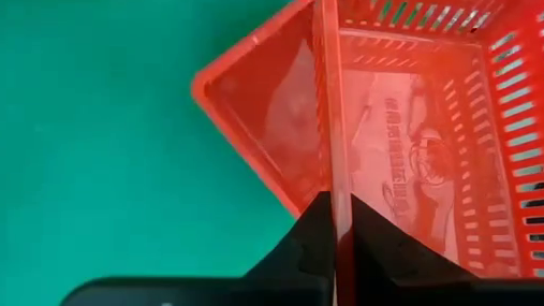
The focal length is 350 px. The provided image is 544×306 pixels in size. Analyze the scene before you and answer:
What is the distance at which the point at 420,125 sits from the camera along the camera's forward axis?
171mm

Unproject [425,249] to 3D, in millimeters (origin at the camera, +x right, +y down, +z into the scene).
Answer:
(30, 19, 66)

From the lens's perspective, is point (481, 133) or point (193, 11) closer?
point (481, 133)

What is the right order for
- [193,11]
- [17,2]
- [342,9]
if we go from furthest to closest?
[193,11], [17,2], [342,9]

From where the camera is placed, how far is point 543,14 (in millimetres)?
142

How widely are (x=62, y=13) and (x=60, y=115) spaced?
57 mm

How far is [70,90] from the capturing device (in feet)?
0.685

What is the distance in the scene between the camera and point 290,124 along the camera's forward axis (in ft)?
0.831

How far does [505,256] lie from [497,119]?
0.068m

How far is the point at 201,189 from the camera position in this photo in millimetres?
258

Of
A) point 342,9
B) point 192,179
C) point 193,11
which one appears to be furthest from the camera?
point 192,179

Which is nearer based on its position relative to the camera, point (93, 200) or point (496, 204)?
point (496, 204)

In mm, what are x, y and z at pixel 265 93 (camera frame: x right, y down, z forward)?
(-4, -42, 246)

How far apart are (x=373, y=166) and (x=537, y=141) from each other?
0.249 ft

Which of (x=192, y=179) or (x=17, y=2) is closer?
(x=17, y=2)

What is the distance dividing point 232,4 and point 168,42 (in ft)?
0.157

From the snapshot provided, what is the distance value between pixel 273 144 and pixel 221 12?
9.5cm

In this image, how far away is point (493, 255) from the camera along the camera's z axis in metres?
0.161

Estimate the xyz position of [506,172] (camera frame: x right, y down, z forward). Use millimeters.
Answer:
(119, 10, 166)

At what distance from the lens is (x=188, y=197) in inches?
10.05

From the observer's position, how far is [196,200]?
258 millimetres

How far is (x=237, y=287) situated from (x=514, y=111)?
0.179m

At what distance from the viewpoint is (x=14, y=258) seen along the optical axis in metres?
0.224
